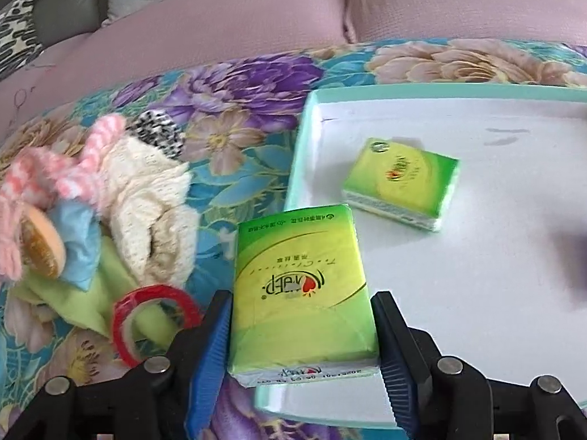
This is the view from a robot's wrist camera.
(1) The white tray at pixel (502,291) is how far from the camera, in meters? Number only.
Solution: 0.171
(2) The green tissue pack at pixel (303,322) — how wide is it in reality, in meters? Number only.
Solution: 0.045
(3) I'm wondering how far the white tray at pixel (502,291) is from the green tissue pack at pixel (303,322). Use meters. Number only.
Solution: 0.133
